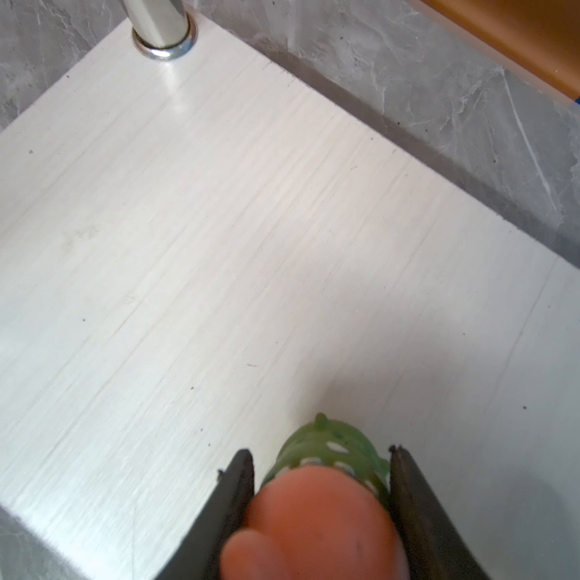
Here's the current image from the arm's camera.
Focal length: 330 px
In this image, the depth of the pink-and-green figurine at (321, 517) is roughly 6.8 cm.
